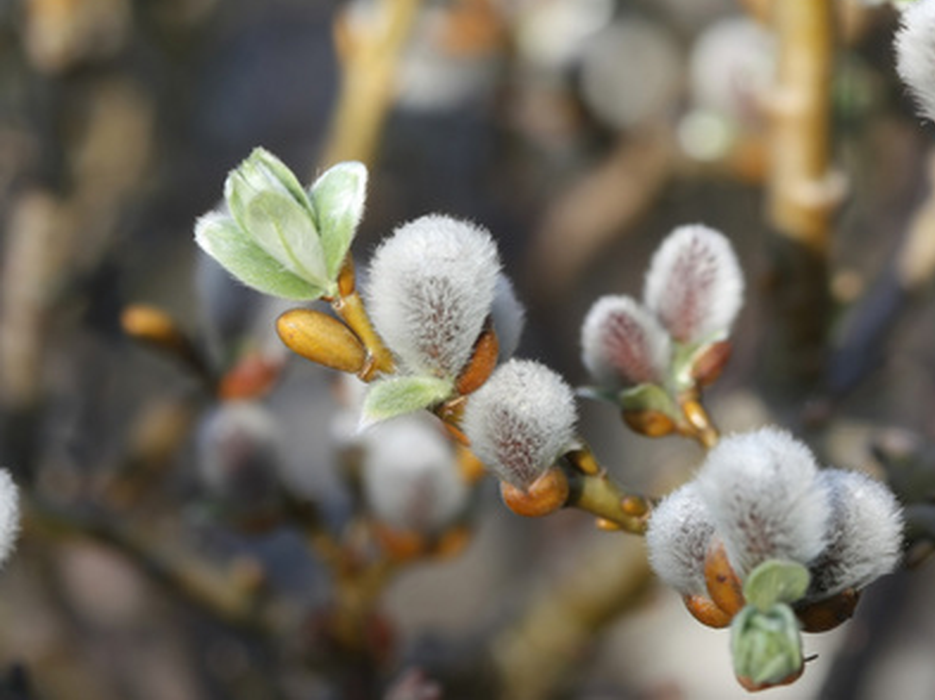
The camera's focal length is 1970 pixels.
the fuzzy white catkin at pixel (x=434, y=291) depth value (mm): 187
the reddish bud scale at pixel (x=322, y=339) ↔ the fuzzy white catkin at pixel (x=434, y=291) distance (mm): 14
the pair of green leaves at pixel (x=286, y=227) depth from viewpoint (mm): 190
camera depth of the reddish bud scale at pixel (x=322, y=339) (mm): 193
the green leaf at pixel (x=248, y=260) depth from viewpoint (mm): 193
the surface at (x=312, y=225) distance to camera (mm): 191
the surface at (x=239, y=489) camera depth (mm): 274
